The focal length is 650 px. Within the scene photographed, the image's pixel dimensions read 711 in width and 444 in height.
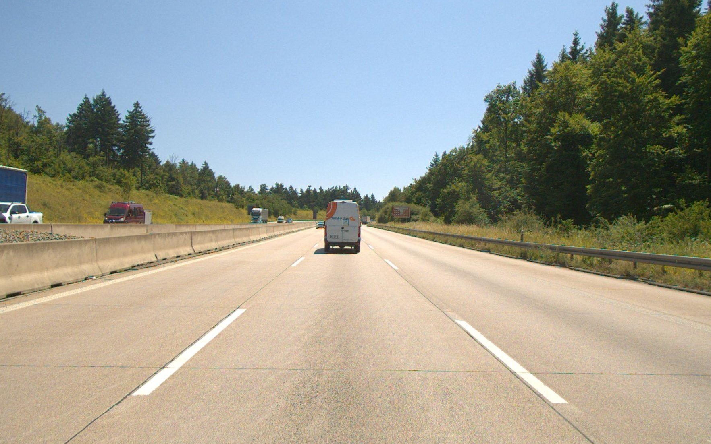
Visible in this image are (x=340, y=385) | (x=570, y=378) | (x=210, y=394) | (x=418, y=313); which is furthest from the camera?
(x=418, y=313)

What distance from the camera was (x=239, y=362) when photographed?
716 centimetres

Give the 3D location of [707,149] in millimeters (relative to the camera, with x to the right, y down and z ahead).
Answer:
(29265, -5751, 54088)

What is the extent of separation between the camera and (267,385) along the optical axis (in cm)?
624

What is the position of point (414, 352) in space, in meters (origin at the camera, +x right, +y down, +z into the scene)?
(0.72, 1.51, 7.91)

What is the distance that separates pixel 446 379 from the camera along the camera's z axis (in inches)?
256

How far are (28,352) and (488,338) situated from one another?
5.79 metres

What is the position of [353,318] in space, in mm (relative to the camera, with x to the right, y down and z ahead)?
(-37, 1510, 10683)

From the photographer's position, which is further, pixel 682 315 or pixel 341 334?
pixel 682 315

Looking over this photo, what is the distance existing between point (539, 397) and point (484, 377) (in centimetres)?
81

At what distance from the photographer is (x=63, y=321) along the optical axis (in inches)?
385

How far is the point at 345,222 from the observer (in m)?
33.2

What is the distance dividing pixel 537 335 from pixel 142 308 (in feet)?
21.9

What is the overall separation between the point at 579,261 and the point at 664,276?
7.24 meters

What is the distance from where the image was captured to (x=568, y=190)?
210ft

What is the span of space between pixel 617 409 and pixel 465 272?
1657 cm

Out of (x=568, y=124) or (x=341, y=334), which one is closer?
(x=341, y=334)

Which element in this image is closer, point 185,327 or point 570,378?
point 570,378

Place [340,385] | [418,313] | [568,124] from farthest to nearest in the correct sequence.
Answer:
[568,124], [418,313], [340,385]

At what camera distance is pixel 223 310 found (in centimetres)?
1142

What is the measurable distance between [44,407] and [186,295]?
8121mm

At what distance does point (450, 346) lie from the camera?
8.36 m

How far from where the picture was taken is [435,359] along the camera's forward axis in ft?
24.6
